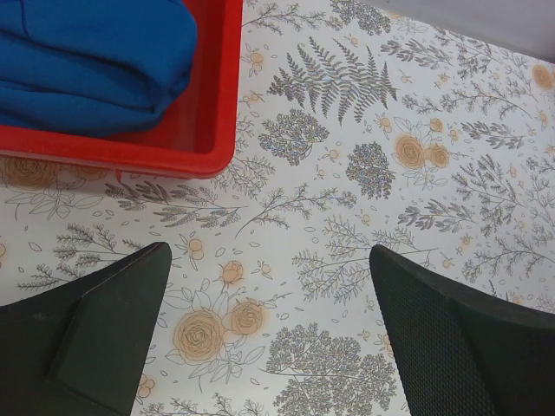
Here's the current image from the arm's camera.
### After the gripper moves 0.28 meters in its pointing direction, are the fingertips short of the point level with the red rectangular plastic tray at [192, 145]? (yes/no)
No.

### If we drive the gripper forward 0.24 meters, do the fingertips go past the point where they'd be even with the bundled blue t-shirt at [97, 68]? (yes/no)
Yes.

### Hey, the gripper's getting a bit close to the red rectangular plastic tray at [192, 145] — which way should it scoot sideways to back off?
Right.

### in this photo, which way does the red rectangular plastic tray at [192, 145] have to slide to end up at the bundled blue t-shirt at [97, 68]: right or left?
Left.

